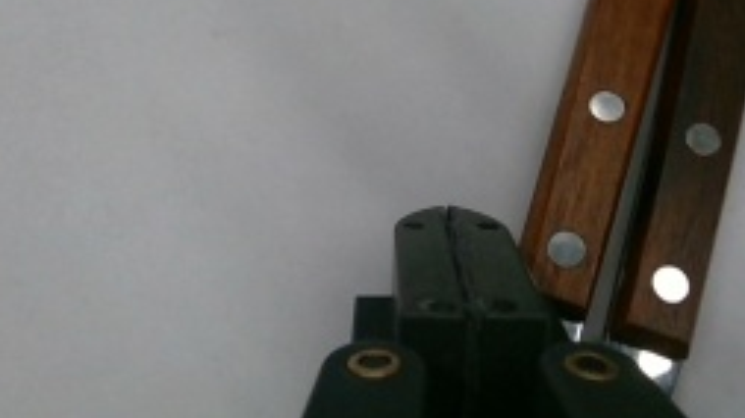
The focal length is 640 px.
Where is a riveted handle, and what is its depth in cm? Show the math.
Pixel: (572, 213)
Edges: (571, 68), (648, 89)
Apparent size = √((648 − 571)² + (89 − 68)²) = 80 px
Actual size ≈ 1.4 cm
Distance from the camera = focal length × actual size ÷ apparent size = 640 × 1.4 ÷ 80 = 11.2 cm
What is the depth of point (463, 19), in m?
0.13
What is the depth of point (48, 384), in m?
0.11
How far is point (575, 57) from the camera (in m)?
0.12
